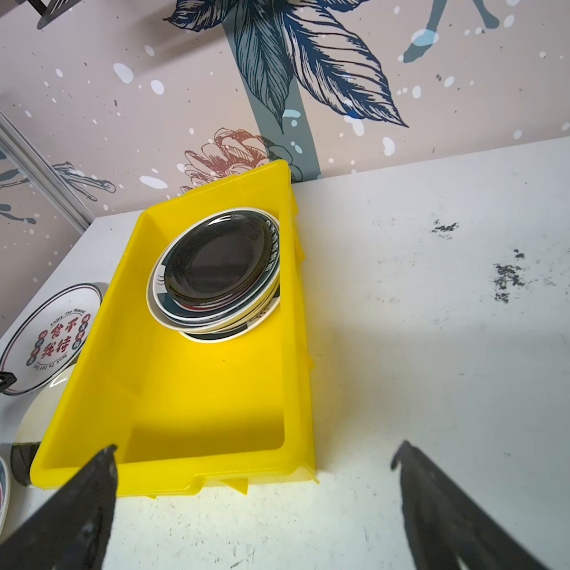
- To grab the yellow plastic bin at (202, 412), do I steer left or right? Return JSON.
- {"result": "left"}
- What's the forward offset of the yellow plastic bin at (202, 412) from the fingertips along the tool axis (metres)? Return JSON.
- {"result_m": 0.196}
